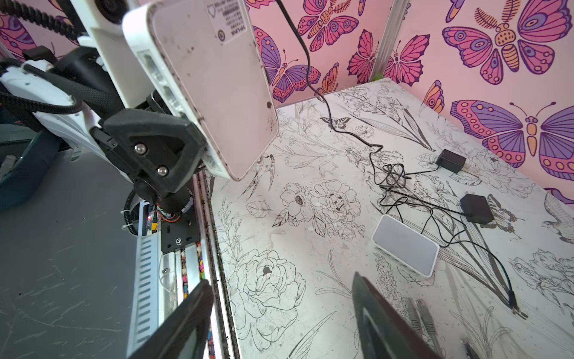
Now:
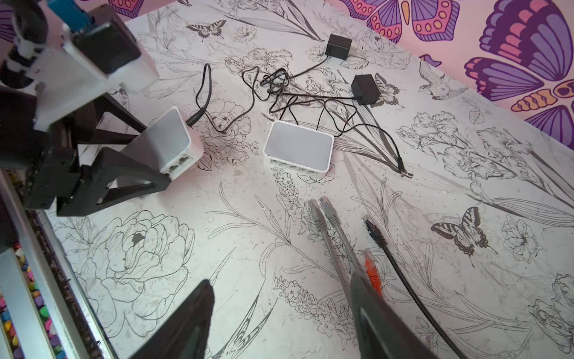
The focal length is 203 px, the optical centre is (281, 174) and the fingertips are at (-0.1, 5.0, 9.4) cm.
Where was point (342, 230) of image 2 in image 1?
[437, 341]
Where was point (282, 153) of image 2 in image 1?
[387, 245]
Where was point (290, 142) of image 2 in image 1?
[396, 238]
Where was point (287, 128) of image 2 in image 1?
[394, 224]
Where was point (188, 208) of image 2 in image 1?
[304, 261]
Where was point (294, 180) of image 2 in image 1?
[393, 272]
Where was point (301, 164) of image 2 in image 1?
[404, 261]
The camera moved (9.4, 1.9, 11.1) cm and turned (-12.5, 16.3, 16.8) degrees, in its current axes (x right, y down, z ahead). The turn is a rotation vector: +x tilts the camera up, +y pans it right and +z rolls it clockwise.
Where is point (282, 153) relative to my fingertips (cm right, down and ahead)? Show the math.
In image 1: (387, 245)
Lens distortion: small
Without the rotation = (387, 245) rotated by (12.5, -16.3, -16.8) degrees = (327, 173)
Disparity in x = 327 - 282 = 45 px
Pixels from centre = 327 - 281 = 46 px
Depth = (focal length × move right - pixels from centre × move ahead) / disparity = (203 × 9.4 - 46 × 11.1) / 45 = (1908.2 - 510.6) / 45 = 1397.6 / 45 = 31.1 cm
Right of the camera ≈ 0.1 cm
Down from the camera ≈ -3.0 cm
From the fingertips = (right, down, depth) - fingertips = (0.1, -3.0, 31.1) - (-0.1, 5.0, 9.4) = (0.2, -8.0, 21.7) cm
Is that point where the fingertips would close? no
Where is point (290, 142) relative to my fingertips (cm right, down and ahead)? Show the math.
In image 1: (396, 238)
Lens distortion: small
Without the rotation = (396, 238) rotated by (12.5, -16.3, -16.8) degrees = (333, 165)
Disparity in x = 333 - 290 = 43 px
Pixels from centre = 333 - 281 = 52 px
Depth = (focal length × move right - pixels from centre × move ahead) / disparity = (203 × 9.4 - 52 × 11.1) / 43 = (1908.2 - 577.2) / 43 = 1331 / 43 = 31.0 cm
Right of the camera ≈ 1.4 cm
Down from the camera ≈ -4.6 cm
From the fingertips = (right, down, depth) - fingertips = (1.4, -4.6, 31.0) - (-0.1, 5.0, 9.4) = (1.5, -9.6, 21.6) cm
Is that point where the fingertips would close? no
